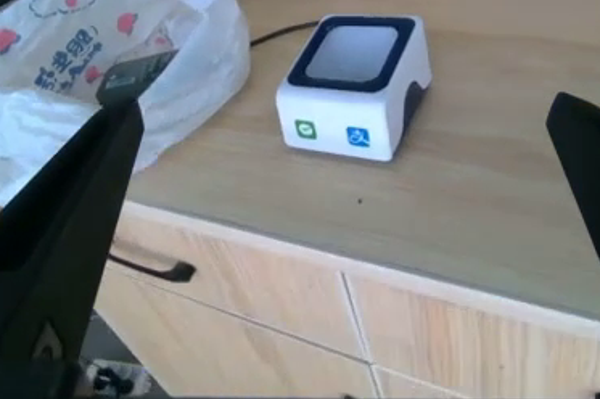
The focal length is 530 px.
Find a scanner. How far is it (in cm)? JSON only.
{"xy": [351, 87], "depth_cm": 37.8}
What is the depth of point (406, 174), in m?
0.38
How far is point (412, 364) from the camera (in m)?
0.40
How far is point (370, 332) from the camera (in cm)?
39.2
